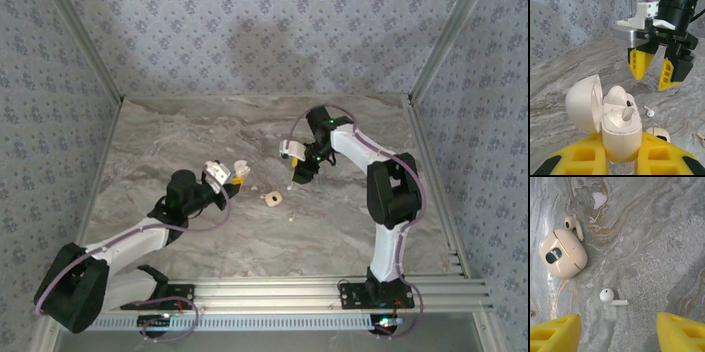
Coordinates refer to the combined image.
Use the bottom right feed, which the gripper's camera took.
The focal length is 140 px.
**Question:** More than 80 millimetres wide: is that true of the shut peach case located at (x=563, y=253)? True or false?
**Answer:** False

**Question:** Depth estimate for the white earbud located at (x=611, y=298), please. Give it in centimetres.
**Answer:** About 15.9 centimetres

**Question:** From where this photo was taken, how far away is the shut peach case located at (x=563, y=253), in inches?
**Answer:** About 5.8 inches

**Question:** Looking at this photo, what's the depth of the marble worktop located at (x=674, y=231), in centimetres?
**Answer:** About 16.3 centimetres

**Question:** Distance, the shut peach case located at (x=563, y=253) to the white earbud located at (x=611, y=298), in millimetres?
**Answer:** About 71 millimetres

